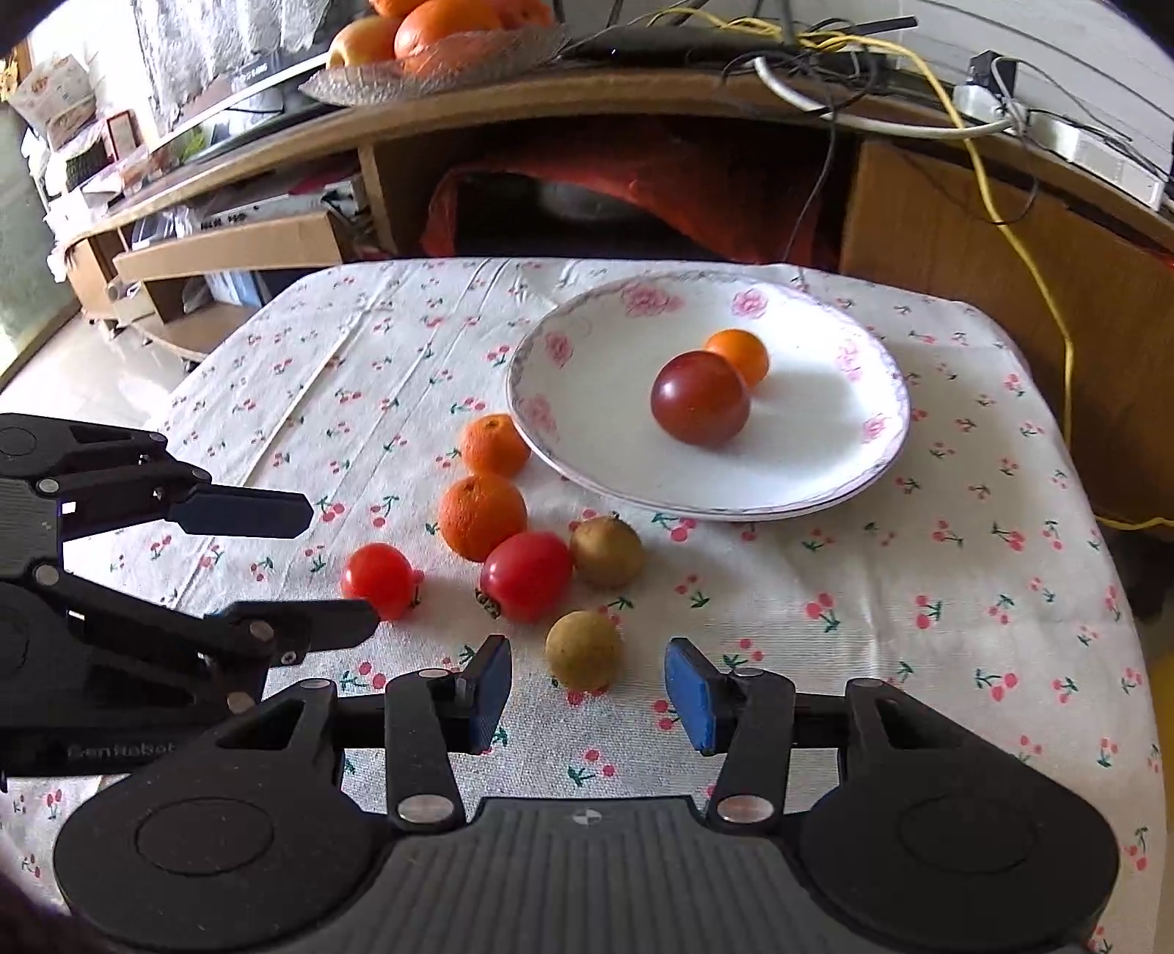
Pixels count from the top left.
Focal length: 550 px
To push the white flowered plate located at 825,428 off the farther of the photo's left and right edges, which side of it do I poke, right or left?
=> right
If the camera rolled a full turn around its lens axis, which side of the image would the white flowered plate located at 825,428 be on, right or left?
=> right
